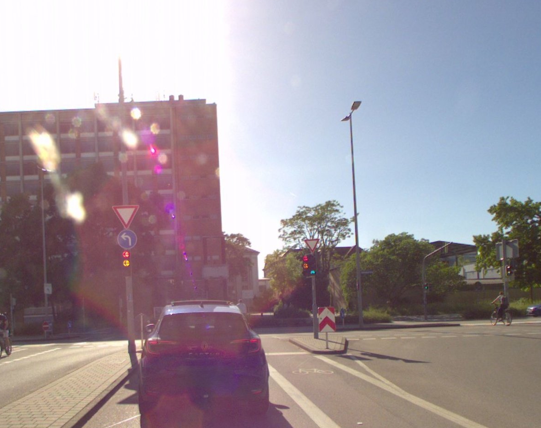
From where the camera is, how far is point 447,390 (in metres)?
7.72

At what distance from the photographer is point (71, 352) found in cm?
1529

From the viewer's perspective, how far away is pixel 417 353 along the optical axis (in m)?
12.9

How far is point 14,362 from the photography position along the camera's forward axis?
40.1 feet

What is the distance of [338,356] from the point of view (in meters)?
12.4

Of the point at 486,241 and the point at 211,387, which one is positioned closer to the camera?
the point at 211,387

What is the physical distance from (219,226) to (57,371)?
71.0 metres

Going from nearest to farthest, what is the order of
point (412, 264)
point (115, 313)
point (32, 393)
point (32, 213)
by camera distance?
point (32, 393) < point (412, 264) < point (32, 213) < point (115, 313)

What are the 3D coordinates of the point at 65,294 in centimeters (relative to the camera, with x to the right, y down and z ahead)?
(-2377, 877, 4766)

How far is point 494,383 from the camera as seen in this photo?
842 centimetres

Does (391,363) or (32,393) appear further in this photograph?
(391,363)

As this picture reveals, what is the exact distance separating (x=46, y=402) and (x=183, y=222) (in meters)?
74.8

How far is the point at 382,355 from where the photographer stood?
40.7 ft

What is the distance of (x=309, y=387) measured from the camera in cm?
783

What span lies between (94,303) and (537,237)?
4640cm

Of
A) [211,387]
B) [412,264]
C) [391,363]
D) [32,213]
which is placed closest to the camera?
[211,387]

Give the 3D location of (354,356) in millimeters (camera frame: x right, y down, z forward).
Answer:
(2225, 3837, 12204)

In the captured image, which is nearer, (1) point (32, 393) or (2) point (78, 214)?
(1) point (32, 393)

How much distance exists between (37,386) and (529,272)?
4999 cm

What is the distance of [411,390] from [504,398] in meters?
1.31

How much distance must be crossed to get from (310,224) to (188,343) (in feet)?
210

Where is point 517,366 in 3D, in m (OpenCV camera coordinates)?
(5.37, 3.39, 10.51)

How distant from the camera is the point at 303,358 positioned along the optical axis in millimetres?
12087
